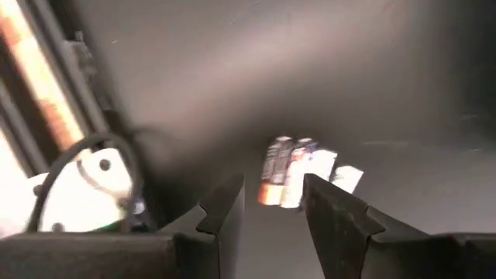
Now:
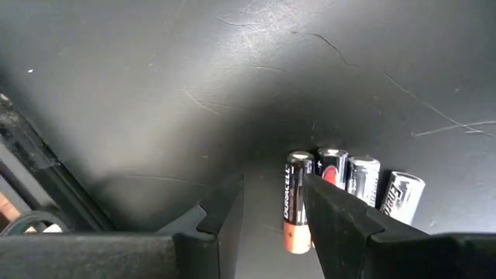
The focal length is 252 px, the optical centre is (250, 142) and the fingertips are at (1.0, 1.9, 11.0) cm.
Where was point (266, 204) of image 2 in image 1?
[251, 166]
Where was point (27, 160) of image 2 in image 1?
[97, 101]
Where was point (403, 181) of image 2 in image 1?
[347, 166]
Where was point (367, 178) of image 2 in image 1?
[327, 161]
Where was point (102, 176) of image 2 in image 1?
[141, 125]
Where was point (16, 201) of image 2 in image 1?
[84, 126]
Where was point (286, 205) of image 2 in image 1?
[266, 170]
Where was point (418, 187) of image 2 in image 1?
[356, 172]
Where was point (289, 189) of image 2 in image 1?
[271, 160]
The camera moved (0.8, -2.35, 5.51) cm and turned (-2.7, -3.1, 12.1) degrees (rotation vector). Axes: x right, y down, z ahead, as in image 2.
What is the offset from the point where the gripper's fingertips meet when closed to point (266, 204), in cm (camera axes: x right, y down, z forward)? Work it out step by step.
In image 1: (251, 166)
Lens distortion: small
Corrected for the turn = (251, 166) rotated by (2.7, 3.1, -12.1) degrees = (268, 152)
Shift in y = 152 - 204 = -52 px
Pixels from centre = 152 - 142 = 10 px
Depth = (focal length * move down - pixels from centre * move ahead) / shift = (252 * (-2.35) - 10 * 5.51) / (-52) = (-592.2 - 55.1) / (-52) = -647.3 / (-52) = 12.4 cm
Right of the camera = (x - centre x) * depth / focal length = (266 - 250) * 12.4 / 252 = 0.8 cm
Down from the camera = (y - centre y) * depth / focal length = (204 - 142) * 12.4 / 252 = 3.1 cm
From the fingertips = (right, down, depth) - fingertips = (0.8, 3.1, 12.4) - (1.0, 1.9, 11.0) = (-0.2, 1.2, 1.4) cm
Would the fingertips close on that exact spot? maybe
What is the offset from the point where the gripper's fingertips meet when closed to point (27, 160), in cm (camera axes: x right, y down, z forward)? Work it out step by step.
In image 1: (97, 101)
Lens distortion: small
Corrected for the turn = (97, 101) rotated by (2.7, 3.1, -12.1) degrees = (108, 121)
Shift in x = 108 - 27 = 81 px
Pixels from centre = 108 - 250 = -142 px
Depth = (focal length * move right - pixels from centre * move ahead) / shift = (252 * 0.8 - (-142) * 5.51) / 81 = (201.6 - (-782.42)) / 81 = 984.02 / 81 = 12.1 cm
Right of the camera ~ -10.9 cm
Down from the camera ~ 0.9 cm
From the fingertips = (right, down, depth) - fingertips = (-10.9, 0.9, 12.1) - (1.0, 1.9, 11.0) = (-11.9, -1.0, 1.1) cm
Would the fingertips close on that exact spot? no
